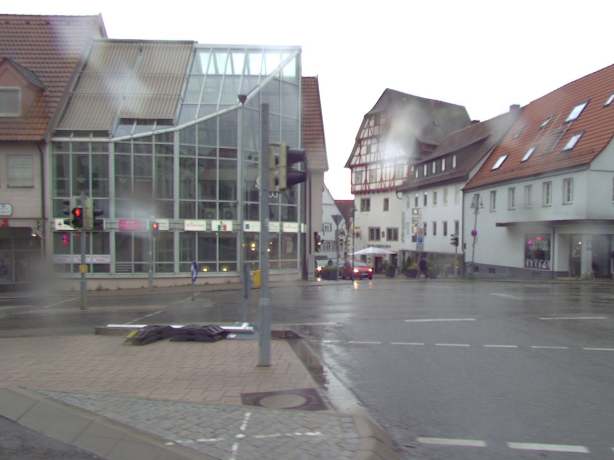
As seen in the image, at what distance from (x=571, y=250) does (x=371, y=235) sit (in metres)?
37.3

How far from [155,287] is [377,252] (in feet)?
124

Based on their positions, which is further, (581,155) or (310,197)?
(310,197)

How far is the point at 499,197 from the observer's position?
3272 cm

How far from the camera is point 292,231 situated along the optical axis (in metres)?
25.4

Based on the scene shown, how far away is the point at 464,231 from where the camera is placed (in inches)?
1464

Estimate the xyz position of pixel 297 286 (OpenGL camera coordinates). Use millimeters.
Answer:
(-421, -2598, -24119)

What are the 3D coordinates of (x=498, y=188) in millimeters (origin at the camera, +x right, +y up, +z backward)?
(12551, 2619, -32759)

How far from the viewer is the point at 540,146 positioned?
103ft

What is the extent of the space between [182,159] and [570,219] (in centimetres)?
1960

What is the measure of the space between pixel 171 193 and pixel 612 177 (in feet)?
70.5

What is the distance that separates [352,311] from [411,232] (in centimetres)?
3387

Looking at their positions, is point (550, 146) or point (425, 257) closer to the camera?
point (550, 146)

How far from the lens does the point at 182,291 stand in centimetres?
2257

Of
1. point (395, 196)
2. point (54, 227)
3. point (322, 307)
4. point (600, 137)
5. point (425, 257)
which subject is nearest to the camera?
point (322, 307)

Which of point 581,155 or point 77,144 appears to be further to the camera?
point 581,155

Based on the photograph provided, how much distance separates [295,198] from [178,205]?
602 cm

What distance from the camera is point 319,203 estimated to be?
98.0 feet

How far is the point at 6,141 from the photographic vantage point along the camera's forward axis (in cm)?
2199

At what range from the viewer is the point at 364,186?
63.7m

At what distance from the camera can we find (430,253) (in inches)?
1707

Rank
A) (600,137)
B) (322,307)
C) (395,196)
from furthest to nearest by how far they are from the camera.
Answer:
(395,196)
(600,137)
(322,307)

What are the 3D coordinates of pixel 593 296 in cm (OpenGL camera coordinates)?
(1454, -327, -2490)
